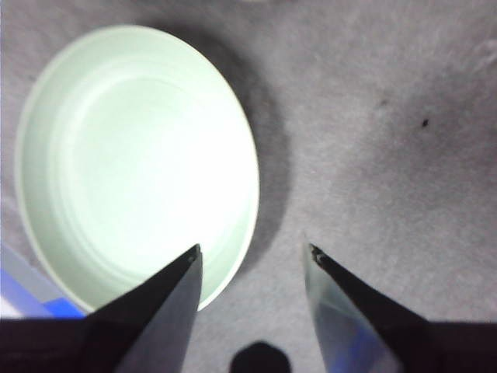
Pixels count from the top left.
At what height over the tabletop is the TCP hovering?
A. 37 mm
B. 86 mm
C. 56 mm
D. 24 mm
B.
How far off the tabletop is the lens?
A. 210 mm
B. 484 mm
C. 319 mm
A.
